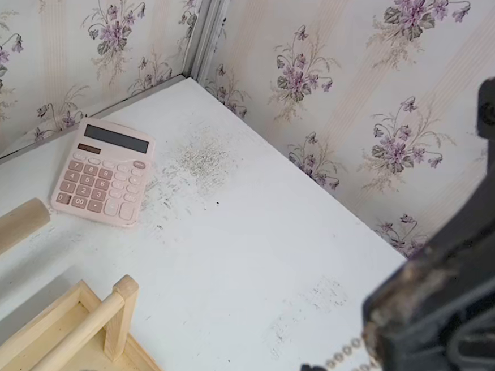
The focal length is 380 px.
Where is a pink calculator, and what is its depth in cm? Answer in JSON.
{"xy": [99, 191], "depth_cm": 53.8}
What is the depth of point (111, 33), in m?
0.609
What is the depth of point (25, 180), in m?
0.536
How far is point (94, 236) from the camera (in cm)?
51.2
